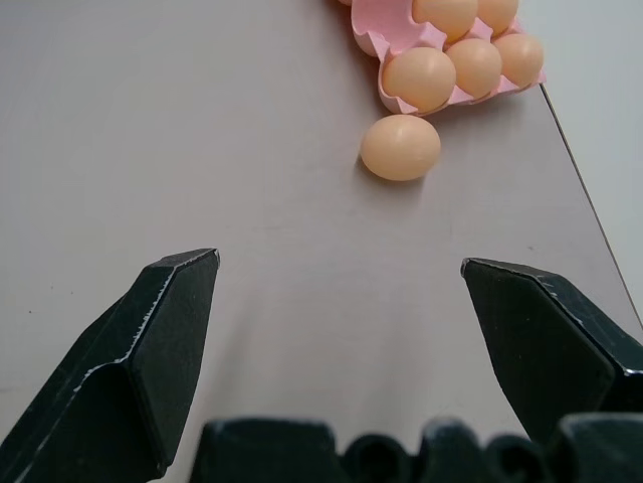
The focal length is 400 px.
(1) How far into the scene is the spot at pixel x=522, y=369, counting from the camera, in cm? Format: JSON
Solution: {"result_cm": 7.6}
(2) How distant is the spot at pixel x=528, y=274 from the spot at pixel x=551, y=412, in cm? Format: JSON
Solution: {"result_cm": 2.4}
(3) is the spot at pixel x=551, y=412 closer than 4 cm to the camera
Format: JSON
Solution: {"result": false}
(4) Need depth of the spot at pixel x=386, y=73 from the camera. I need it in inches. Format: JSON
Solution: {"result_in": 9.2}
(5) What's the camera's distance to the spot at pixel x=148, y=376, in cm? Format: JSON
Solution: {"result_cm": 6.1}
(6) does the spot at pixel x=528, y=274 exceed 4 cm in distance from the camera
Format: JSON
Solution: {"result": true}
